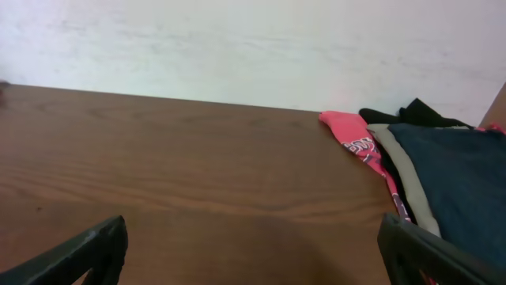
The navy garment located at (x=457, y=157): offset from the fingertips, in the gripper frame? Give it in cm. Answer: right by 31.0 centimeters, down by 10.9 centimeters, forward by 26.9 centimeters
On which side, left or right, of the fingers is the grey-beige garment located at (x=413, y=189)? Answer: right
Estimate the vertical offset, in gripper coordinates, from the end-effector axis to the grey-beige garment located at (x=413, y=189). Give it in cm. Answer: down by 12.3 centimeters
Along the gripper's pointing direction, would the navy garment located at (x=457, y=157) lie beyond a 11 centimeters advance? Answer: yes
